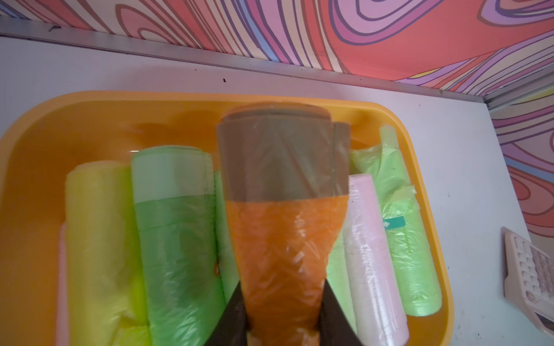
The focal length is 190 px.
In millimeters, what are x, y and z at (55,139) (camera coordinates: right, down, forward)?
(-160, -20, 139)

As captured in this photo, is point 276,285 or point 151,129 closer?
point 276,285

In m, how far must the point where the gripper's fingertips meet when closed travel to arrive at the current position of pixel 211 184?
0.071

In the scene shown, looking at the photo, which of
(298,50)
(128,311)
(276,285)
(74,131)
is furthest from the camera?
(298,50)

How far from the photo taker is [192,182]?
12.1cm

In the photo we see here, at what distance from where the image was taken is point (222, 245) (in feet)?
0.420

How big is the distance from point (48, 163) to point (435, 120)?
20.66 inches

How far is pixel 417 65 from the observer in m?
0.350

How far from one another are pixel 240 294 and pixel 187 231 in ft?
0.189

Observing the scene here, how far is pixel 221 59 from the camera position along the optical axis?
0.276m

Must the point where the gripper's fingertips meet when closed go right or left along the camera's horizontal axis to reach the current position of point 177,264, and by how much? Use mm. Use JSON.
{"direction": "left", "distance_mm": 58}

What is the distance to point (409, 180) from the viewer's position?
0.619 ft

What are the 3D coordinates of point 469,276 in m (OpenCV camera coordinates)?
(0.307, 0.160, 0.309)

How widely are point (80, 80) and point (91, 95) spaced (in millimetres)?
107

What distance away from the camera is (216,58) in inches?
10.77

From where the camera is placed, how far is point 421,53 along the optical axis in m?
0.325

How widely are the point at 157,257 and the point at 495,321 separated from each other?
1.615 feet

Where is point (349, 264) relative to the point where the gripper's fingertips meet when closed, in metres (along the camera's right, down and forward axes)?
(0.060, 0.023, 0.066)

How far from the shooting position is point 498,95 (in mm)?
450

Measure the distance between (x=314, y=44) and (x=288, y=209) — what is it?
0.299 metres

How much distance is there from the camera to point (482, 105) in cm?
42.9

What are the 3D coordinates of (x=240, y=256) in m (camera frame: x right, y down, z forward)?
(-0.013, 0.027, 0.066)

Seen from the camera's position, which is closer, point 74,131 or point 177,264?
point 177,264

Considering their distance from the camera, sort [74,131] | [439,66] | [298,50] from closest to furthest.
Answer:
[74,131] → [298,50] → [439,66]

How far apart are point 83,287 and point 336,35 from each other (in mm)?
354

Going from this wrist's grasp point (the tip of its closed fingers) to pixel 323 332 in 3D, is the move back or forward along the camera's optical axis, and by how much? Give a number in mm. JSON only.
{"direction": "back", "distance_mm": 38}

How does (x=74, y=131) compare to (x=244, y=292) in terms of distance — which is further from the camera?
(x=74, y=131)
